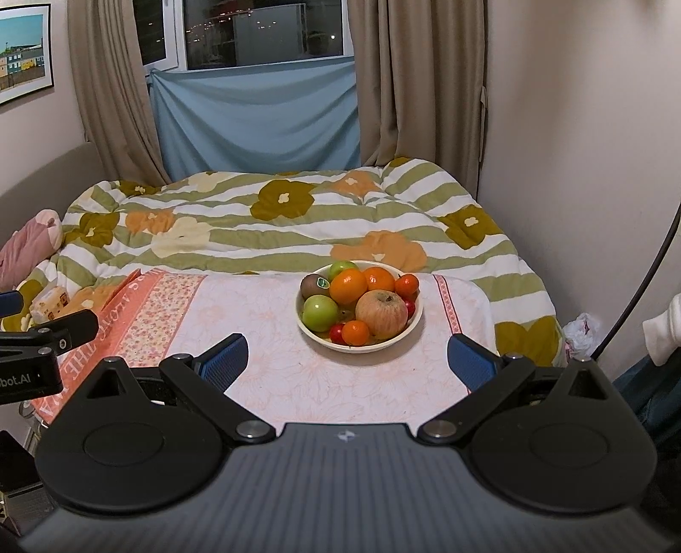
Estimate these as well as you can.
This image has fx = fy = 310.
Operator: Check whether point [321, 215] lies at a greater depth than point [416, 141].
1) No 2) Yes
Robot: 1) No
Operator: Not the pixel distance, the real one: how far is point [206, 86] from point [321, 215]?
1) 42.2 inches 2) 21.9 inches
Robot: 1) 42.2 inches
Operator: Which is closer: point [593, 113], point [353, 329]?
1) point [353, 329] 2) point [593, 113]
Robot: 1) point [353, 329]
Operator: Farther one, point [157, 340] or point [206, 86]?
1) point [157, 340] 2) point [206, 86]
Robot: 2) point [206, 86]
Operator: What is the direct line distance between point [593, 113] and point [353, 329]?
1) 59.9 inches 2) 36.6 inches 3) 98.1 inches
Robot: 2) 36.6 inches
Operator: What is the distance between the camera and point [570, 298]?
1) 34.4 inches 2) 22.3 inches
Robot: 1) 34.4 inches
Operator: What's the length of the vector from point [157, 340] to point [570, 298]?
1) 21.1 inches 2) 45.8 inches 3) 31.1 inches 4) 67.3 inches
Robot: 2) 45.8 inches
